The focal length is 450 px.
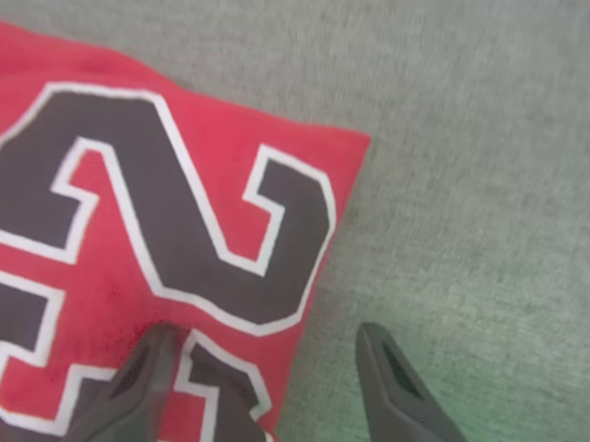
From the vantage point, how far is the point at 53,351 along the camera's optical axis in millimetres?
88

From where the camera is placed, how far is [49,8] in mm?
156

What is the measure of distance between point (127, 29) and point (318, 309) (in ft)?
0.370

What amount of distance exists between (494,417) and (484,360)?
1.4 centimetres

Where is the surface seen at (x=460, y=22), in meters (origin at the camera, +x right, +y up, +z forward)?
(0.050, 0.060, 0.145)

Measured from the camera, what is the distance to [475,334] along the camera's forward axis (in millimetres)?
119

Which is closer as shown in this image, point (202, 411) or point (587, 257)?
point (202, 411)

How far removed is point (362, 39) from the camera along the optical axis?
0.145 meters

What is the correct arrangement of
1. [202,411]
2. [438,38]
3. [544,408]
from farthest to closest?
[438,38]
[544,408]
[202,411]

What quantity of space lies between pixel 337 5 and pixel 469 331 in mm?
107

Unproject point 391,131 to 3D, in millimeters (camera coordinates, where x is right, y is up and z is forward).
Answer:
(28, 26, 135)

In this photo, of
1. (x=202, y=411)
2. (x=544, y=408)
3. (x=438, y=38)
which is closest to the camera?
(x=202, y=411)

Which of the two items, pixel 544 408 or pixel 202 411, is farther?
pixel 544 408

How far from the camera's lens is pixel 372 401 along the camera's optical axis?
88 millimetres

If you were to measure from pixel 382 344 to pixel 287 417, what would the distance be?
40mm

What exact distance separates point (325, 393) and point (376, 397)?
0.120 ft

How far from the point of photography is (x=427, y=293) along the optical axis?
0.401ft

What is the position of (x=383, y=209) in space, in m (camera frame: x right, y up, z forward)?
(0.025, 0.003, 0.129)

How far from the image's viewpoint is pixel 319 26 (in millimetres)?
147

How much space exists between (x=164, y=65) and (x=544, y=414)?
14.8 cm

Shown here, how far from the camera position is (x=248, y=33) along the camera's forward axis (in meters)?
0.148

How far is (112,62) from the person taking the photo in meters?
0.120
